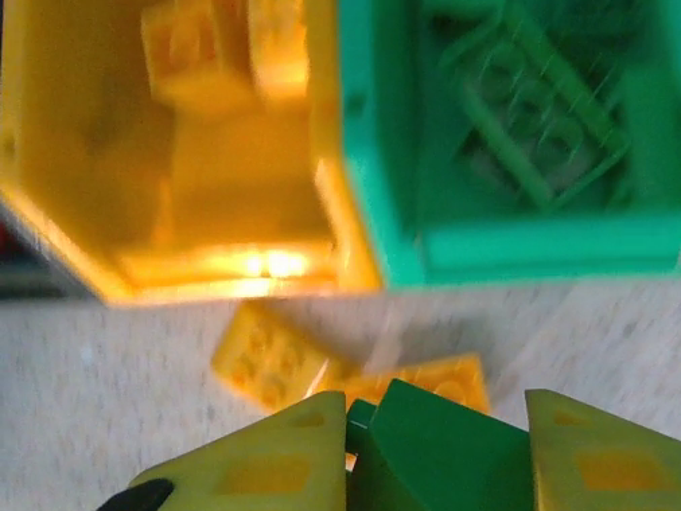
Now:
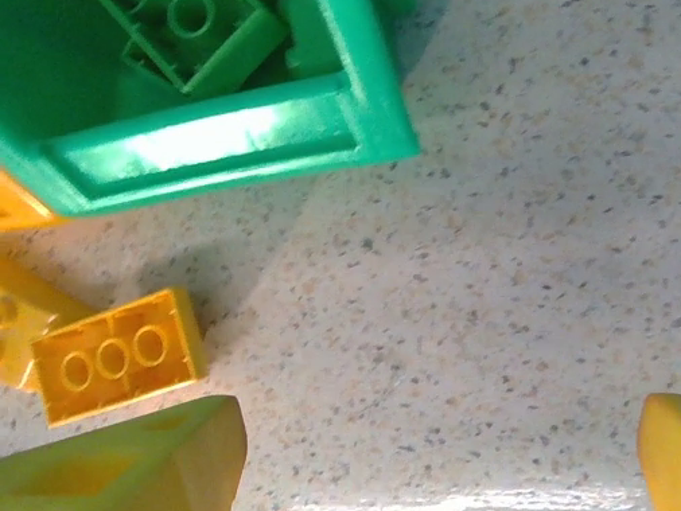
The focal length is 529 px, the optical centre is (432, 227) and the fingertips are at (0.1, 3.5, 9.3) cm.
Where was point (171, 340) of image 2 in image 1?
[469, 395]
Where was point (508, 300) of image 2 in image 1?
out of view
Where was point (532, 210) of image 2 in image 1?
out of view
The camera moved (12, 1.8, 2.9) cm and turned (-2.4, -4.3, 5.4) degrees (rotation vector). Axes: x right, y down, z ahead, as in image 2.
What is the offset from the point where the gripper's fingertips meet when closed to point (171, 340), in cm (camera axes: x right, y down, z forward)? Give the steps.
Match in image 1: (469, 395)
Lens distortion: small
With the camera's turn undone = (469, 395) rotated by (2.4, 4.3, -5.4) degrees = (523, 366)
Disparity in x = 523 − 171 = 352 px
Pixels from centre = 523 − 432 = 91 px
Depth = (focal length × move right − pixels from centre × move ahead) ÷ disparity = (529 × 12 − 91 × 2.9) ÷ 352 = (6348 − 263.9) ÷ 352 = 6084.1 ÷ 352 = 17.3 cm
Right of the camera = (x − centre x) × depth ÷ focal length = (171 − 432) × 17.3 ÷ 529 = -8.5 cm
Down from the camera = (y − centre y) × depth ÷ focal length = (340 − 227) × 17.3 ÷ 529 = 3.7 cm
From the fingertips = (right, down, depth) − fingertips = (-8.5, 3.7, 17.3) − (0.1, 3.5, 9.3) = (-8.6, 0.2, 8.0) cm
Would closing now pinch that exact spot? no
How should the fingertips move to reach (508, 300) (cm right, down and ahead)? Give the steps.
Match in image 1: out of view, so can't triangulate
Depth ≈ 16.5 cm
Right of the camera = (x − centre x) × depth ÷ focal length = (508 − 432) × 16.5 ÷ 529 = 2.4 cm
Down from the camera = (y − centre y) × depth ÷ focal length = (300 − 227) × 16.5 ÷ 529 = 2.3 cm
From the fingertips = (right, down, depth) − fingertips = (2.4, 2.3, 16.5) − (0.1, 3.5, 9.3) = (2.3, -1.2, 7.2) cm
Would closing now pinch that exact spot? no
